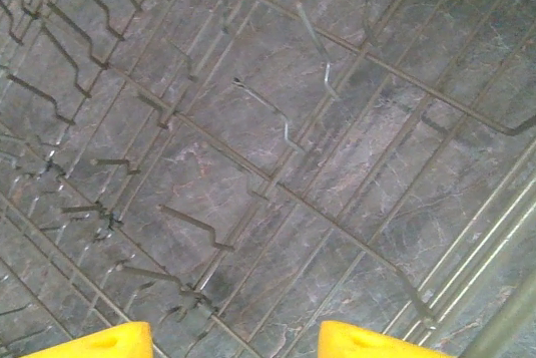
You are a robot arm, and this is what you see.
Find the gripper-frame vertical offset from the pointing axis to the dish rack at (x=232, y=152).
down by 0.035 m

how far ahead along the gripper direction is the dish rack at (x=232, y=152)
approx. 0.224 m

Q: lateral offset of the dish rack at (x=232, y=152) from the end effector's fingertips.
left by 0.001 m

